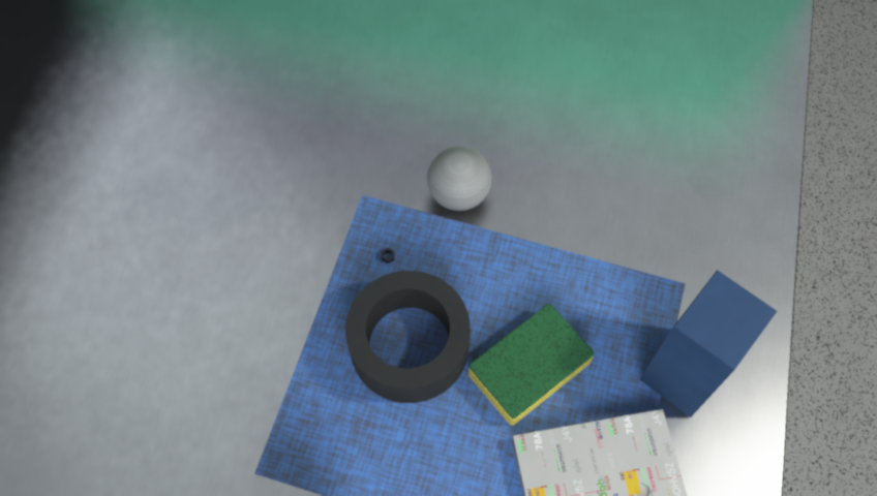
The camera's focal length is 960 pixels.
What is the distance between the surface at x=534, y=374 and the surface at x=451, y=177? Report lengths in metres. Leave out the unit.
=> 0.203
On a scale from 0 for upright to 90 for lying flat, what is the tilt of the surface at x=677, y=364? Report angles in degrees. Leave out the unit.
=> 0
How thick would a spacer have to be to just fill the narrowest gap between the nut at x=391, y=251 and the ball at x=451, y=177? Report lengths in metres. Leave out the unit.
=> 0.064
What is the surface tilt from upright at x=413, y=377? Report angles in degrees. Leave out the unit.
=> 90
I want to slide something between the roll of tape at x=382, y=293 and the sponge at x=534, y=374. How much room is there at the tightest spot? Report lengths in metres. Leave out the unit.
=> 0.006
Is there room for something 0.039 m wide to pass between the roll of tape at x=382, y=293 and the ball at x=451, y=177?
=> Yes
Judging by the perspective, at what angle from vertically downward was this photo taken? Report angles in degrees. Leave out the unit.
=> 25
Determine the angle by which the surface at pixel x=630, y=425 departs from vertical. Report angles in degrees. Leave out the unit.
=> 90
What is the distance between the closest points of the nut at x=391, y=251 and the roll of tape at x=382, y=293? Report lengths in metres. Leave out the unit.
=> 0.030
